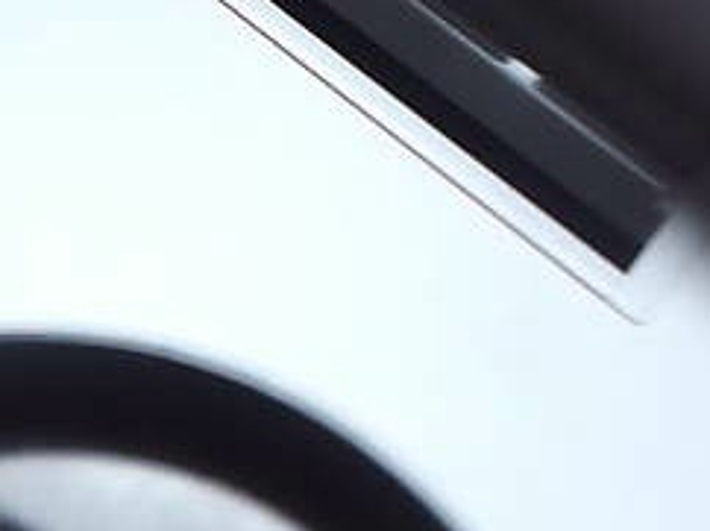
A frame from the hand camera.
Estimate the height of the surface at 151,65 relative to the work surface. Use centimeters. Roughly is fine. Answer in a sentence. Its height is 0cm.
